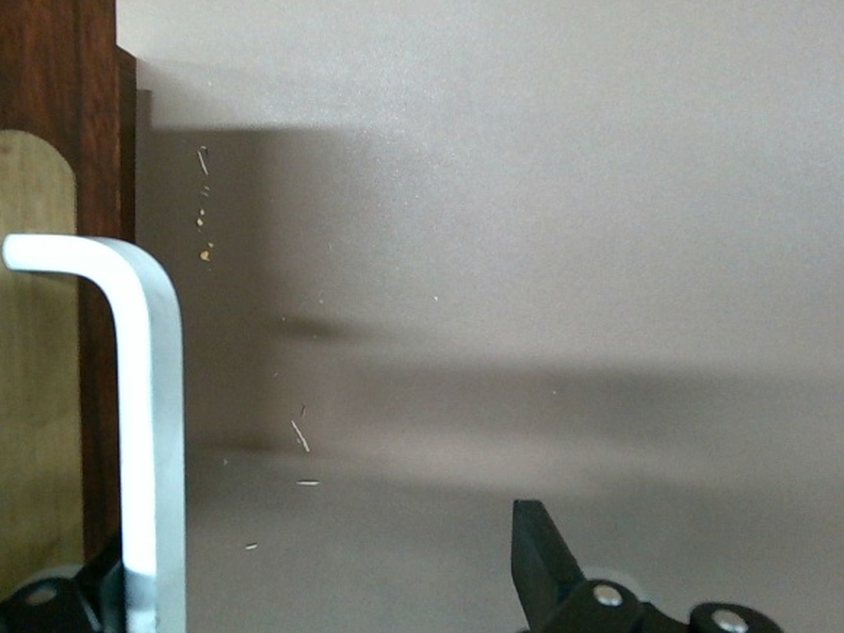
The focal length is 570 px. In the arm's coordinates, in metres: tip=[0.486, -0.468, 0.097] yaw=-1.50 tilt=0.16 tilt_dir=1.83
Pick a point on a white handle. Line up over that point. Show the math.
White handle: pixel (132, 279)
Where the gripper would land: (396, 403)
Gap right in the image ≈ -0.031 m
Gap up in the image ≈ 0.072 m
Image right, in the arm's axes = (cos(yaw), sin(yaw)) = (cos(-1.50), sin(-1.50)) = (0.071, -0.997)
Image up, in the arm's axes = (-sin(yaw), cos(yaw)) = (0.997, 0.071)
Move = gap right × image right + gap up × image up = -0.031 × (0.071, -0.997) + 0.072 × (0.997, 0.071) = (0.070, 0.036) m
Goal = tip + move = (0.486, -0.468) + (0.070, 0.036) = (0.556, -0.432) m
Length of the move = √(0.070² + 0.036²) = 0.079 m
Lined up to begin with (within 0.02 m)? 0.079 ≥ 0.02, so no
